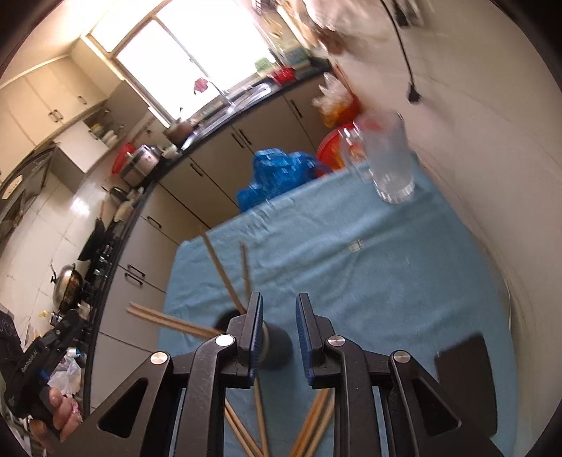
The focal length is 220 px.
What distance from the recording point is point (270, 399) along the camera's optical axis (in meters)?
0.272

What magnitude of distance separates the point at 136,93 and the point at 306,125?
1.529 metres

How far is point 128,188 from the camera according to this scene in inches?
61.86

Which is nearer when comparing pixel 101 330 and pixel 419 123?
pixel 419 123

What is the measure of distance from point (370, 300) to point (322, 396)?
0.157 m

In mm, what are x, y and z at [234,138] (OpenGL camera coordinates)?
(-277, 670, -1249)

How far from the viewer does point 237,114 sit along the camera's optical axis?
1.127 metres

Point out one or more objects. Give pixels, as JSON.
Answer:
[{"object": "clear glass mug", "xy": [386, 162]}]

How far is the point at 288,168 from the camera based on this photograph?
0.727 m

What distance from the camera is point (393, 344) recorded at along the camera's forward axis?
0.237 metres

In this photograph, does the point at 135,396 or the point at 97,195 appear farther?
the point at 97,195

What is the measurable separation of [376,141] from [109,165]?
2.234m

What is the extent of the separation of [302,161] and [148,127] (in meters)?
1.714

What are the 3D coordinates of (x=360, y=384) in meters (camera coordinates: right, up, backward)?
(0.027, -0.046, -0.055)

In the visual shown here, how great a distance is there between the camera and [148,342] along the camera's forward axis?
3.069 ft

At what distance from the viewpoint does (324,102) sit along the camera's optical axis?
35.41 inches

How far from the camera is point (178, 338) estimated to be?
1.440ft

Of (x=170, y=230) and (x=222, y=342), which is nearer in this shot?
(x=222, y=342)
